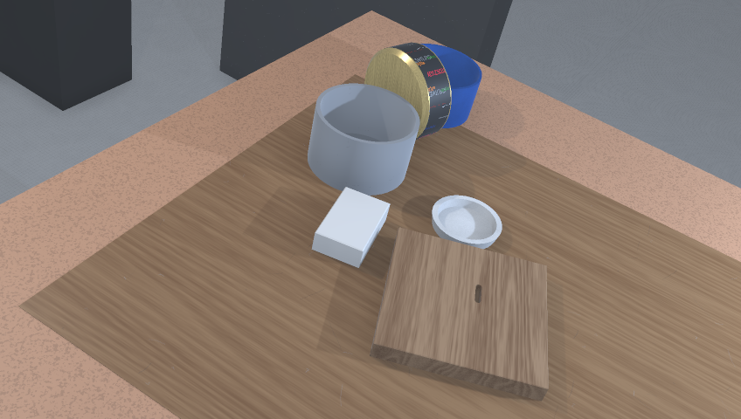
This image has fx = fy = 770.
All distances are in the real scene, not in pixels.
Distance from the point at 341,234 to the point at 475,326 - 4.7 inches
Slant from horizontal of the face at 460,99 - 89 degrees
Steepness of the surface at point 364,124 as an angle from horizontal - 90 degrees
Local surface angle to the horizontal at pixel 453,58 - 90 degrees
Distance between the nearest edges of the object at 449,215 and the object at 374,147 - 1.5 inches
